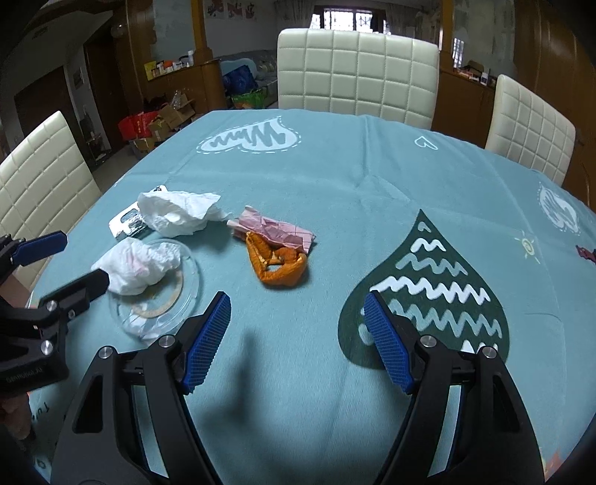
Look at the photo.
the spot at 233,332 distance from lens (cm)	14
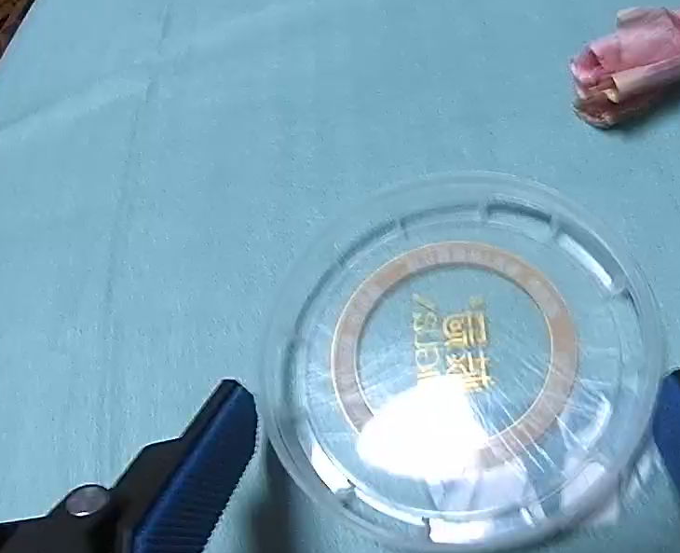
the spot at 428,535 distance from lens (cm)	11
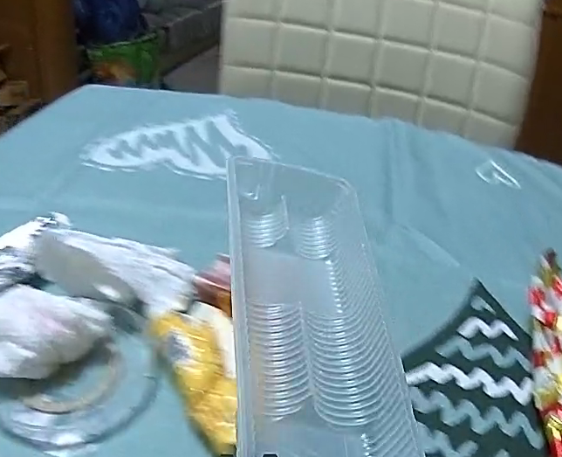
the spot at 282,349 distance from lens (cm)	16
